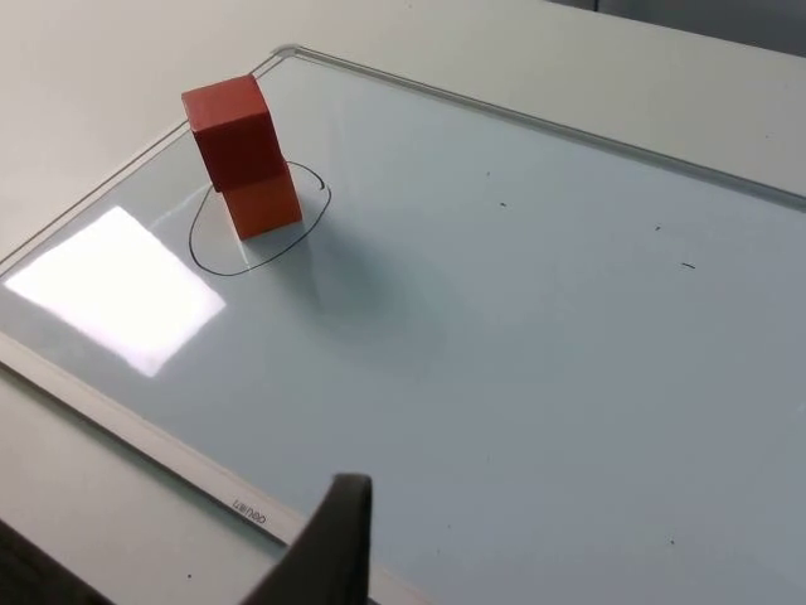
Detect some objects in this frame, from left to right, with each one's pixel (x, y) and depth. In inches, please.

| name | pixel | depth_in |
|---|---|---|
| red block | [232, 127] | 19.1 |
| orange block | [263, 206] | 21.3 |
| whiteboard | [563, 366] | 18.2 |

